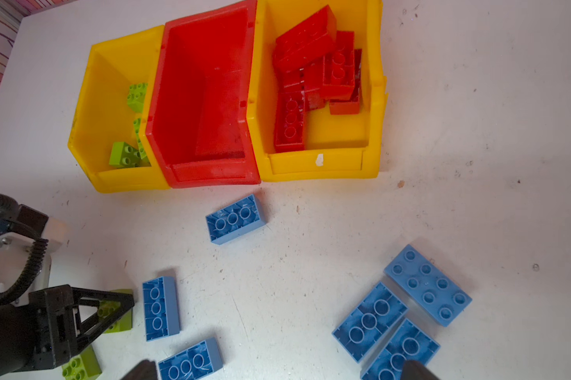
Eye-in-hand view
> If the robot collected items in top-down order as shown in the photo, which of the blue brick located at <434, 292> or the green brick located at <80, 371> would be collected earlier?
The blue brick
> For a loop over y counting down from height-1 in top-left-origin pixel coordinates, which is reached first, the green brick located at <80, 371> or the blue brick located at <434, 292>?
The green brick
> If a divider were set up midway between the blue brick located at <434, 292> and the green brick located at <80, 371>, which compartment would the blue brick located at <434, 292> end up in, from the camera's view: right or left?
Right
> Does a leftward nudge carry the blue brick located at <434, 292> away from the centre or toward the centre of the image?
Toward the centre
